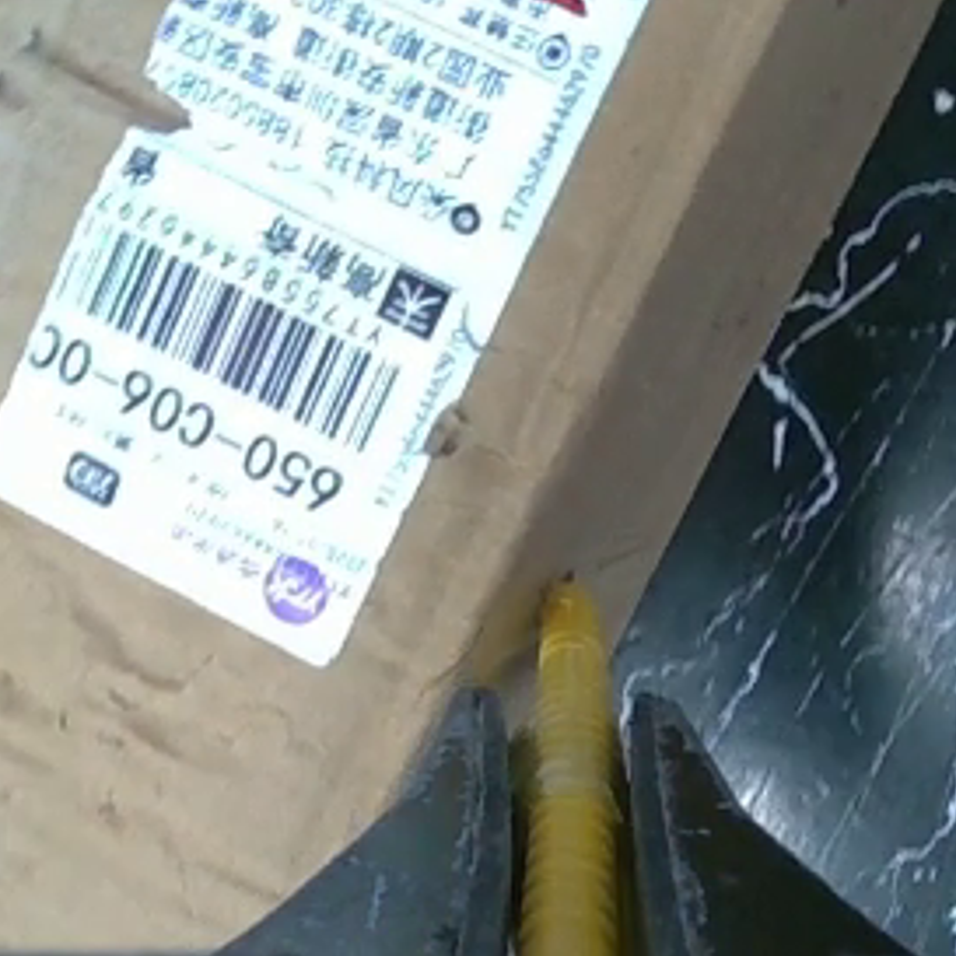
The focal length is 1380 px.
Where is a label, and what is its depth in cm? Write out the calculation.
Position in the image: (393, 159)
Edge pixels: (171, 3), (560, 189)
Apparent size = √((560 - 171)² + (189 - 3)²) = 431 px
Real size ≈ 5.0 cm
Distance from the camera = focal length · real size / apparent size = 1380 · 5.0 / 431 = 16.0 cm
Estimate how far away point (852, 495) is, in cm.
33.5
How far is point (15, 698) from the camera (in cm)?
16.7
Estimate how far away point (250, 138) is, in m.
0.157
